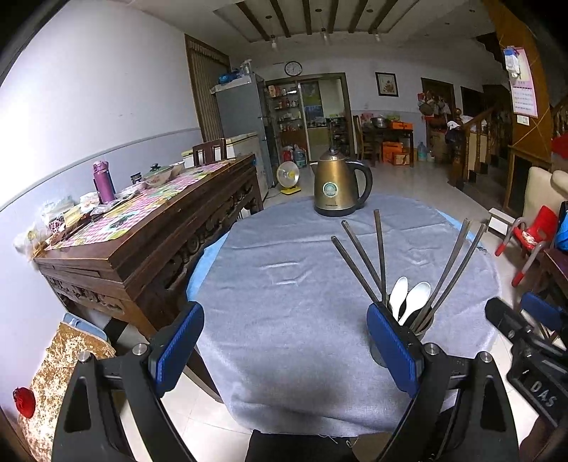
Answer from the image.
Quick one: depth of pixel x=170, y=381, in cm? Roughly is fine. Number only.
6

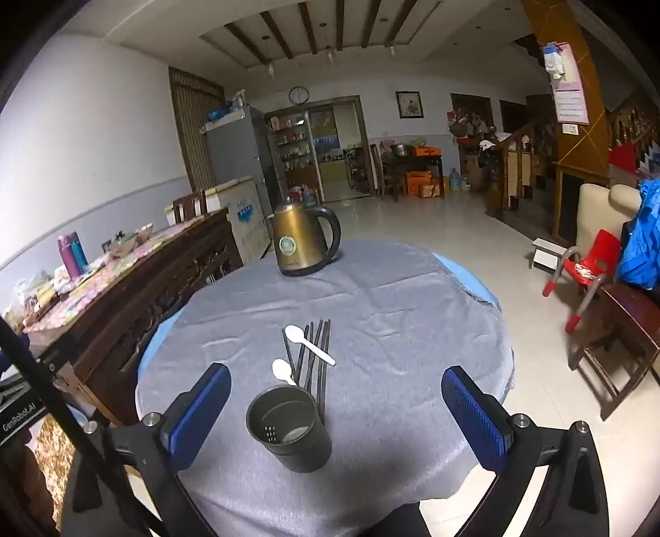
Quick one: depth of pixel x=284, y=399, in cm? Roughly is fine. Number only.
28

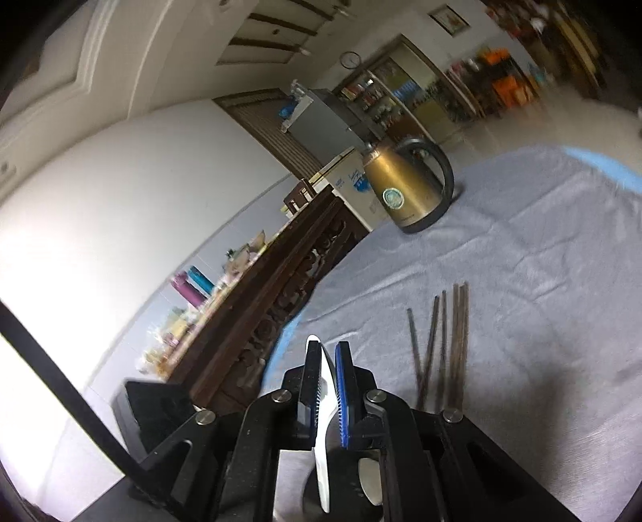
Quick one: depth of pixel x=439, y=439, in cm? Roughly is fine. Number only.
6

